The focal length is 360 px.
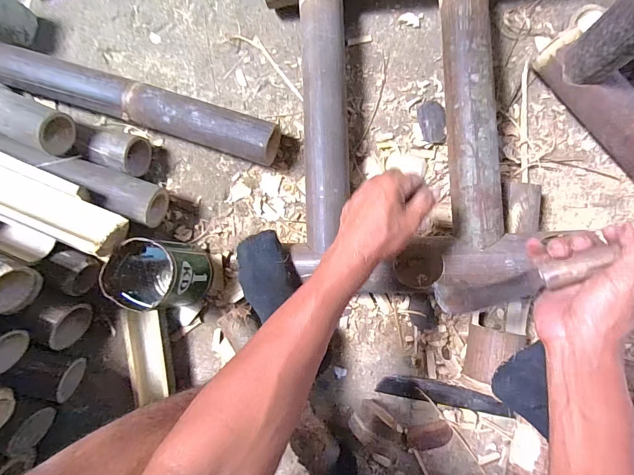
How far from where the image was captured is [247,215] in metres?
0.60

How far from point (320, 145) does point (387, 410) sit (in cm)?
42.3

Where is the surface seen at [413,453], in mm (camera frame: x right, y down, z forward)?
(151, 337, 553)

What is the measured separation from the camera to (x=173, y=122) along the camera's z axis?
1.830 ft

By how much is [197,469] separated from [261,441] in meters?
0.05

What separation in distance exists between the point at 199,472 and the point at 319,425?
323 millimetres

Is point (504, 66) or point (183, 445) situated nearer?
point (183, 445)

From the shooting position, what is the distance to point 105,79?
559mm

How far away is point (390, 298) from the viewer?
0.57 metres

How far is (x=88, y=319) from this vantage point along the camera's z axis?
618 mm

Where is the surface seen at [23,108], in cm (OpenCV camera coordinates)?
(-42.5, -18.8, 54.7)

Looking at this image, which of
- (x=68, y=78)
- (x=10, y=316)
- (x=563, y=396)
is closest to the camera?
(x=563, y=396)

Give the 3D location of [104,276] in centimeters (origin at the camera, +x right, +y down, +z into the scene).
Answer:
(-28.5, 5.2, 50.2)

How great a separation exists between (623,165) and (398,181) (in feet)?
1.31

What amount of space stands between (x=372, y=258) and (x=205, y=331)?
378 mm

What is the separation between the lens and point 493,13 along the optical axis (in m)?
0.56

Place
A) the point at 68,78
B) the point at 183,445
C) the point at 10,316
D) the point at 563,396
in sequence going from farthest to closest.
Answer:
the point at 68,78 → the point at 10,316 → the point at 563,396 → the point at 183,445

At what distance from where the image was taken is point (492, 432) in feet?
1.78

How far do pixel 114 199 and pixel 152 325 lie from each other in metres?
0.21

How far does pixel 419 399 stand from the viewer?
0.55m

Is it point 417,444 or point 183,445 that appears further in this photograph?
point 417,444

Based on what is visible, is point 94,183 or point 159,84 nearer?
point 94,183

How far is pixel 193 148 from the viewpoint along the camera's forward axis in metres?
0.62
